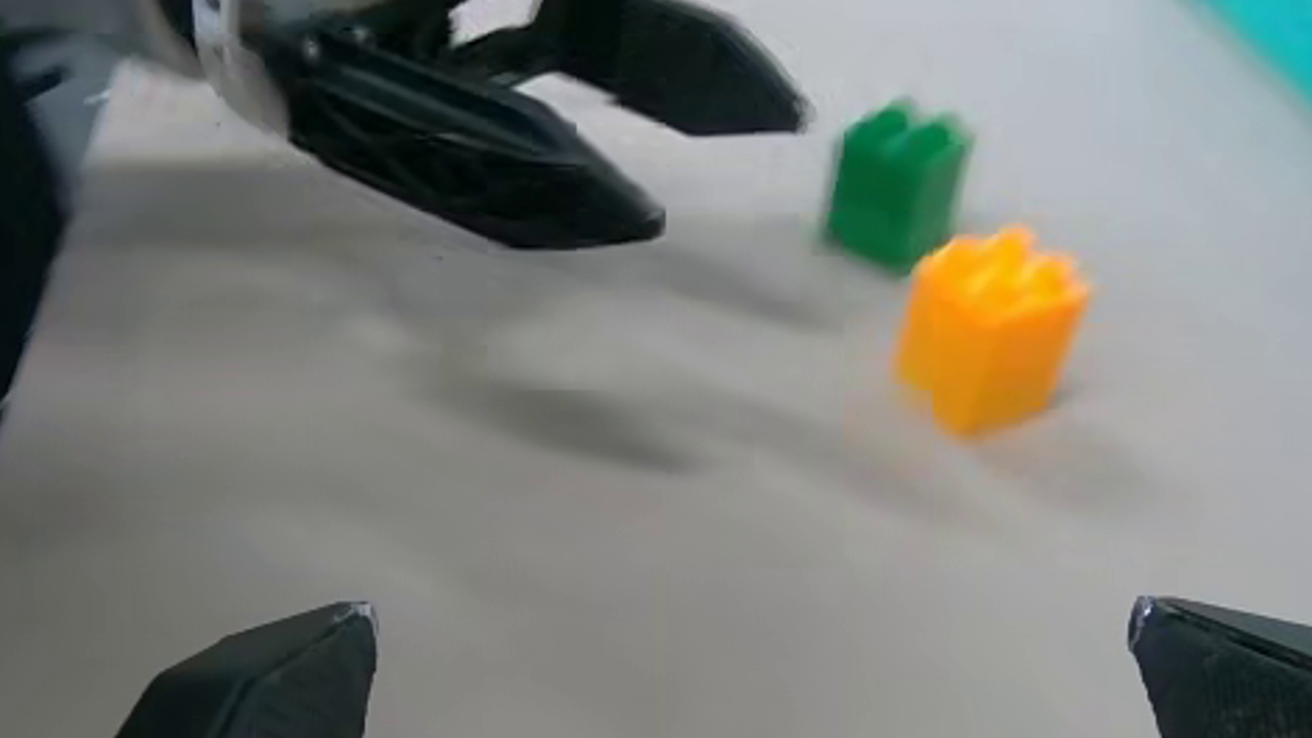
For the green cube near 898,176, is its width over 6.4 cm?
no
